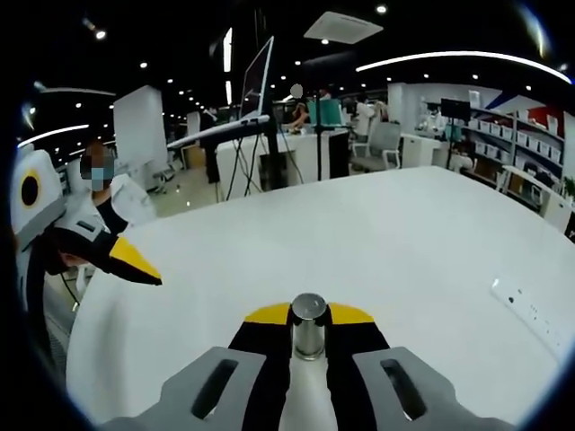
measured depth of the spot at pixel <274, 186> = 71.9 cm.
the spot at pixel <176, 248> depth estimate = 25.9 cm.
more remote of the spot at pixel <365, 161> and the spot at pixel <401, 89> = The spot at pixel <401, 89>.
